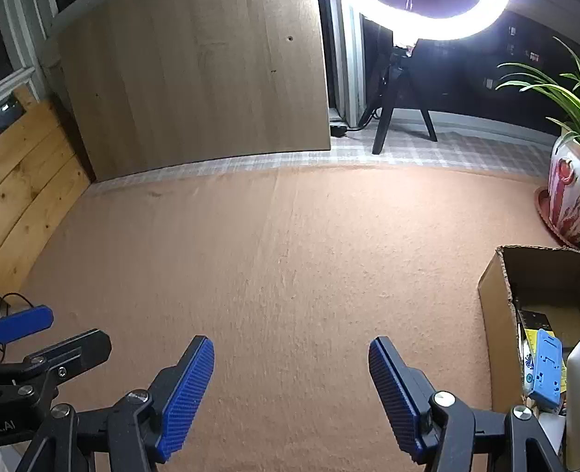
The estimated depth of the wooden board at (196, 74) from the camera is 435 millimeters.
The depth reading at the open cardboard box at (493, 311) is 219 millimeters.
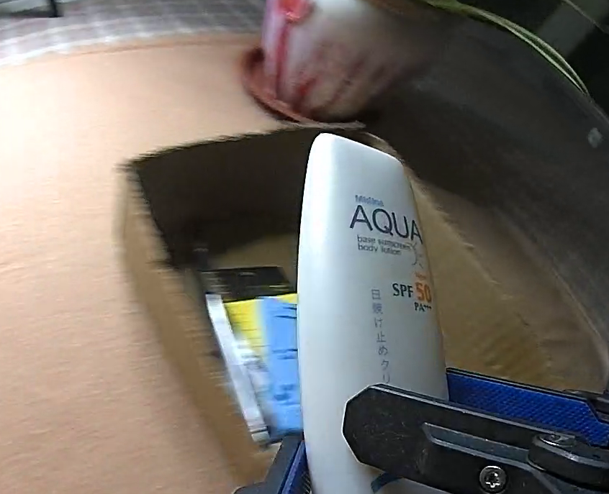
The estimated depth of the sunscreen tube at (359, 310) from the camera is 104 millimeters.
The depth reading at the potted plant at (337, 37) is 305 millimeters.
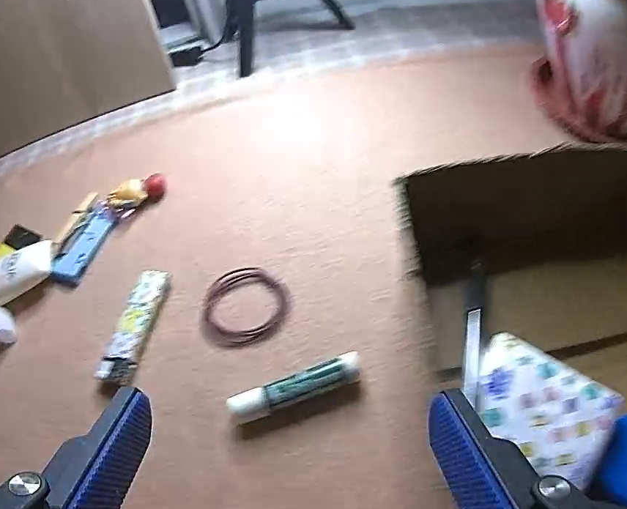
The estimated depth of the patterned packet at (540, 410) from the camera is 175 millimeters.
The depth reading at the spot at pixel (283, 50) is 483 millimeters.
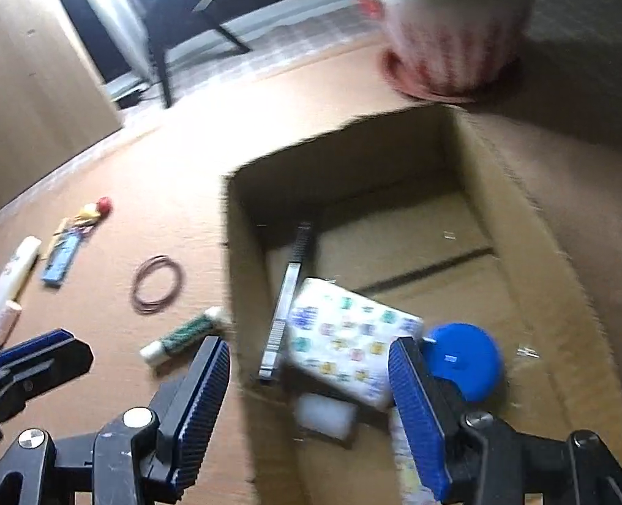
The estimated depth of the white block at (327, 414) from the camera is 202 millimeters.
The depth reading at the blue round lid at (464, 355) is 191 millimeters.
